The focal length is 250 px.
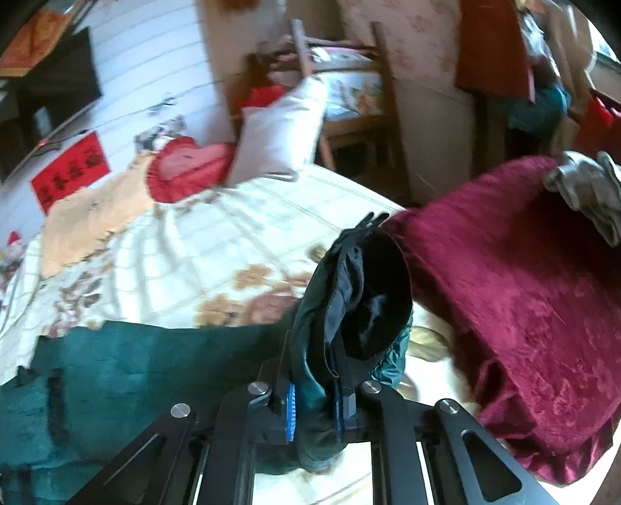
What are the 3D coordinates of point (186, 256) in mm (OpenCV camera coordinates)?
(-213, 3, 397)

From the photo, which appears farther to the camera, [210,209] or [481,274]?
[210,209]

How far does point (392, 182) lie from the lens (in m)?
0.975

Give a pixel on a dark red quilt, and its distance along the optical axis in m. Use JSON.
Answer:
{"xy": [517, 311], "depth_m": 0.186}

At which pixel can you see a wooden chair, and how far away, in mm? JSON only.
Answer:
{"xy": [386, 87], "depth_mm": 787}

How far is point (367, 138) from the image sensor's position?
0.898 m

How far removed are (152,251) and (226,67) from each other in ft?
3.194

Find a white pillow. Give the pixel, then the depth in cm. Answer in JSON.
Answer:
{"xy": [280, 136], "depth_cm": 62.7}

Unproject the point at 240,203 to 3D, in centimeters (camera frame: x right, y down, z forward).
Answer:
(-15.0, -10.7, 52.6)

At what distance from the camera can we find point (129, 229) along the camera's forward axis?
2.377 feet

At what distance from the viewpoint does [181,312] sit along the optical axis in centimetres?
29.9

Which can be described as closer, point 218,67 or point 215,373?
point 215,373

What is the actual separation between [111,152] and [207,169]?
24.14 inches

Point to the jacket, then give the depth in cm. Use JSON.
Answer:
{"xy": [112, 377], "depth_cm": 17.3}

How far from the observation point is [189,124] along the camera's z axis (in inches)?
38.09

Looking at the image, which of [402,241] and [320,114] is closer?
[402,241]

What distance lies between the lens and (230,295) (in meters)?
0.311

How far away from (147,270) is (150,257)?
4.8cm

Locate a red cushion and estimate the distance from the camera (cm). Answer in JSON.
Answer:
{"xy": [186, 168], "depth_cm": 77.8}

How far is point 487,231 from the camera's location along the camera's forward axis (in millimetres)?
272

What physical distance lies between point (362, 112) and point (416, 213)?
670 millimetres

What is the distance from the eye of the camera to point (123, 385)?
0.169 meters
